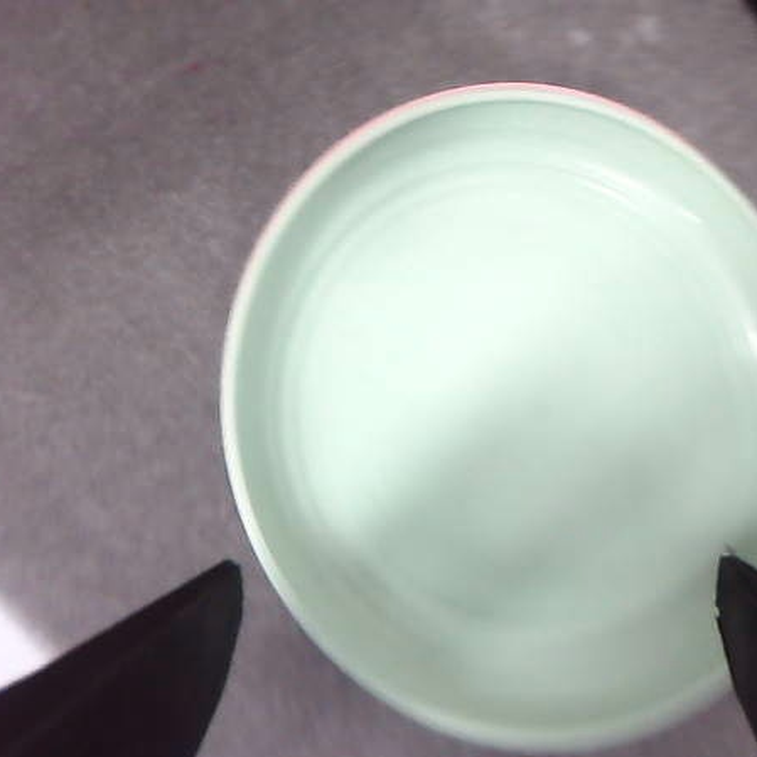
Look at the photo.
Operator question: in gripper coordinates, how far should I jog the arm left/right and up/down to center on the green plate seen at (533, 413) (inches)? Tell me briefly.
You'd move 0.7 inches right and 1.0 inches down.

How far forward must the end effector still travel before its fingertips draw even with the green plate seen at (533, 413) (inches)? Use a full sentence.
The fingertips would draw even with the green plate seen at (533, 413) after a forward move of 5.5 inches.

